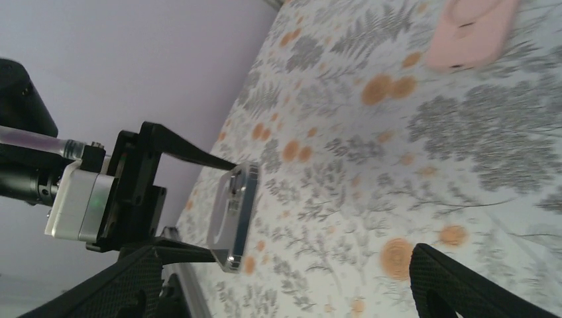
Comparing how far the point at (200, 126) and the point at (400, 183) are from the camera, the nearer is the point at (400, 183).
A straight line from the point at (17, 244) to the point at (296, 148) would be 72 cm long.
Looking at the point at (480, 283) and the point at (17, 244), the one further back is the point at (17, 244).
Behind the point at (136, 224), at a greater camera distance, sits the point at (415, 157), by 5 cm.
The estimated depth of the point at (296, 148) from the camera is 48 cm.
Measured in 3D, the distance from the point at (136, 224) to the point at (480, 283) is 26 cm.
